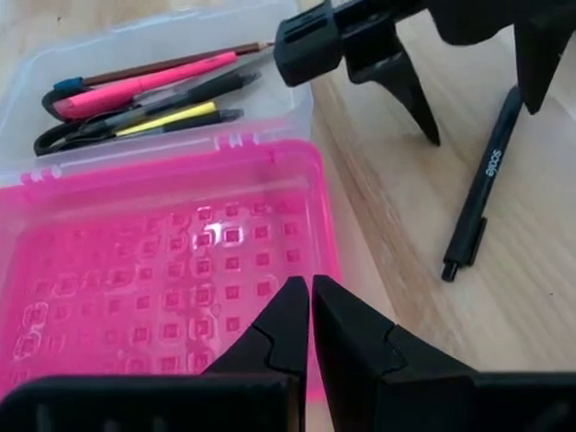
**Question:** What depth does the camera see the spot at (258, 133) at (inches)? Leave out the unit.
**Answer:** 8.7

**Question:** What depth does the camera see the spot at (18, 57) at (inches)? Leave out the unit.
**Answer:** 14.6

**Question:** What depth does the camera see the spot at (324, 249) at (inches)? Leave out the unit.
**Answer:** 8.2

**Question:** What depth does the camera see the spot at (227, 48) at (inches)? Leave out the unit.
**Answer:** 12.0

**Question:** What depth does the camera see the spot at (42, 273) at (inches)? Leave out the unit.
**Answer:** 9.2

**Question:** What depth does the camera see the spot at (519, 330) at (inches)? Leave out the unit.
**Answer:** 7.3

